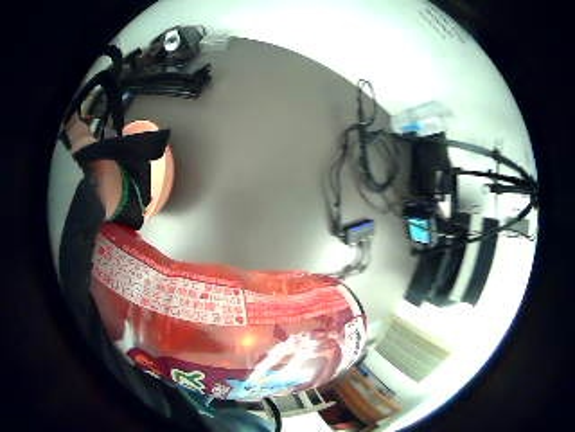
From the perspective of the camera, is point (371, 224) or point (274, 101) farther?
point (371, 224)

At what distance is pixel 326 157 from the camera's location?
265mm

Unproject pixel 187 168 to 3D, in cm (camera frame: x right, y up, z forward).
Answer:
(-17.0, 6.5, 18.2)

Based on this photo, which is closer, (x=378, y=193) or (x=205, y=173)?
(x=205, y=173)

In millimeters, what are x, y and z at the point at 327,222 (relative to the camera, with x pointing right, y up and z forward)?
(75, -30, 276)

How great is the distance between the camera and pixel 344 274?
30.4 cm

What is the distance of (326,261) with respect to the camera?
28.4 cm

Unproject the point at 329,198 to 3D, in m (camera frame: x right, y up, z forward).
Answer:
(0.078, 0.019, 0.274)

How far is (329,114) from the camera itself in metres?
0.262

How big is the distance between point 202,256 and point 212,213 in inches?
3.17

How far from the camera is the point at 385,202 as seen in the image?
1.093ft

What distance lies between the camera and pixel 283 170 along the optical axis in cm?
23.9

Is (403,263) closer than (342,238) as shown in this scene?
No

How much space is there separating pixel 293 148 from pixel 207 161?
0.505ft

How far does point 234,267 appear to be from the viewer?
0.222 m

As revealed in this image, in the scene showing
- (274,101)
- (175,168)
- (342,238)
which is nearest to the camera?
(175,168)

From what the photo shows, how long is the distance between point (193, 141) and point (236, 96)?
4.59 inches

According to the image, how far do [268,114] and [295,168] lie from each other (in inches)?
4.60

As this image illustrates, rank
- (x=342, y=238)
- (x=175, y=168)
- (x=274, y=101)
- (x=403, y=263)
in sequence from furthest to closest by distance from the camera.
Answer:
(x=403, y=263)
(x=342, y=238)
(x=274, y=101)
(x=175, y=168)

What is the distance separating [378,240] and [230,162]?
15.82 inches

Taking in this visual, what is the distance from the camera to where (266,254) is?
24.0cm

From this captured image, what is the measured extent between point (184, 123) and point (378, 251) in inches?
21.20

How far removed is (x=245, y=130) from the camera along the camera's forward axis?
8.26 inches
